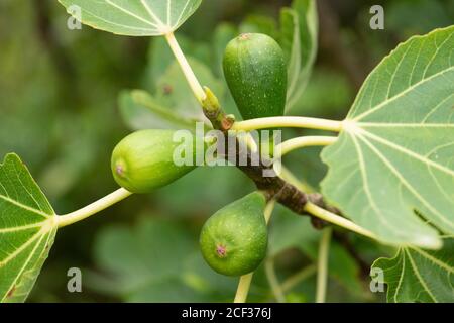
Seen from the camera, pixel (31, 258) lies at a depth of 55 cm.
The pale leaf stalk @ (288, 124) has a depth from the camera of 53 cm.
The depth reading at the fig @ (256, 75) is 55 cm.
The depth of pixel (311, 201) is 58 cm.
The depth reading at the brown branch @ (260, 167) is 55 cm.
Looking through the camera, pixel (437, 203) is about 51 cm away.
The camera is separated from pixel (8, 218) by 56 cm.
